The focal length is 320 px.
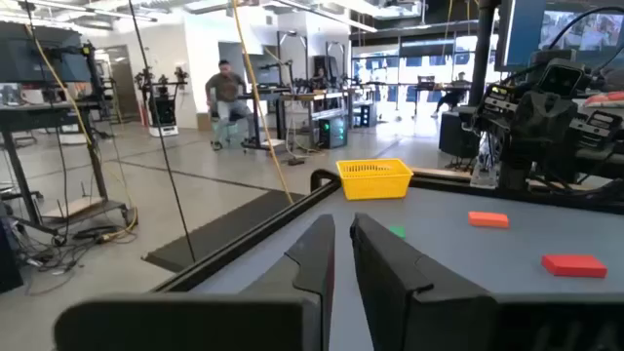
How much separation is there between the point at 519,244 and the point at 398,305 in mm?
515

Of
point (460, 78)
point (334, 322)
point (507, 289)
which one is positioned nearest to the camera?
point (334, 322)

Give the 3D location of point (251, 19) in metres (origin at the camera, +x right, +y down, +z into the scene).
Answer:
(-1.099, -2.762, 5.433)

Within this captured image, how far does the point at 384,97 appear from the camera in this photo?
18.324ft

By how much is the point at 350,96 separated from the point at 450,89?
1.61 metres

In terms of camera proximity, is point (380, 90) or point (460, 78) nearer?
point (460, 78)

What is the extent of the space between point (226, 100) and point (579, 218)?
518.4 centimetres

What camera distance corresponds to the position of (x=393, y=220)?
574 millimetres

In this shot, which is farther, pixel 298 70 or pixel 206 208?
pixel 298 70

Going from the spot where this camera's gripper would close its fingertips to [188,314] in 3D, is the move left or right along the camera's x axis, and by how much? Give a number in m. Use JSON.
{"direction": "left", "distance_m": 0.024}

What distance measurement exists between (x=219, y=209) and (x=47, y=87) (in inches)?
59.10

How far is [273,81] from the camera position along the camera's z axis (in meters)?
4.98

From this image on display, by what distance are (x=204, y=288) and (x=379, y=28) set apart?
588.5 centimetres

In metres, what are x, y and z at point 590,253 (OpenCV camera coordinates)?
(0.395, 0.108, 0.447)

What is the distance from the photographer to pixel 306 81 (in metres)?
5.07

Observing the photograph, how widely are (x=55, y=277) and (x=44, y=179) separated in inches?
77.59

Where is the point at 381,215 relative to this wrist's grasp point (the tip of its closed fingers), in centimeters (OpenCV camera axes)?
(11.7, 5.2, 48.9)

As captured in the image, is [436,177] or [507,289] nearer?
[507,289]

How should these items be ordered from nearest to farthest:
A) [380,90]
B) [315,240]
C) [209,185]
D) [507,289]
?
[315,240], [507,289], [209,185], [380,90]

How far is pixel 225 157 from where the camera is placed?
4.67 metres

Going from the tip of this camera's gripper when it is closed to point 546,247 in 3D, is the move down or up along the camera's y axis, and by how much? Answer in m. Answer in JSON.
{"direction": "down", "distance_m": 0.084}

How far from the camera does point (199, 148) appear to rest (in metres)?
5.27

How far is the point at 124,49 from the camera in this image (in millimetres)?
5277

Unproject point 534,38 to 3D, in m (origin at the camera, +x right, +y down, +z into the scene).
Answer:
(0.627, -0.399, 0.889)

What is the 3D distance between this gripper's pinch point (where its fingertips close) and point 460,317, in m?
0.07

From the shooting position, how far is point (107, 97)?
2420mm

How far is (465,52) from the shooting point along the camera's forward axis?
16.372 ft
